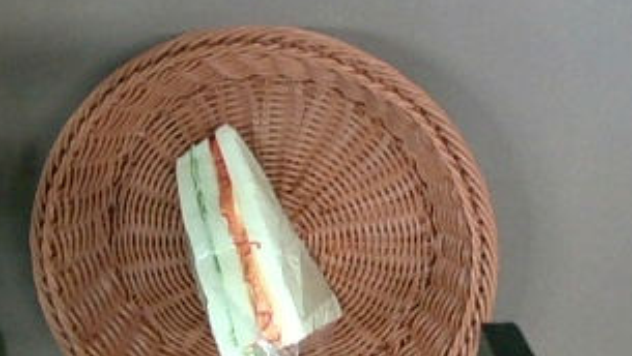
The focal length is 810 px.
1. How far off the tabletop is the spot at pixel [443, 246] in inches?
0.9 inches.
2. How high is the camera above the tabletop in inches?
20.6 inches.
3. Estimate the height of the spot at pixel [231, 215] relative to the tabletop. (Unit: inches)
3.0 inches.
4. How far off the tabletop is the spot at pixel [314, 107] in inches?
0.6 inches.
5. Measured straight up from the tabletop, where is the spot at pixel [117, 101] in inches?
2.1 inches.
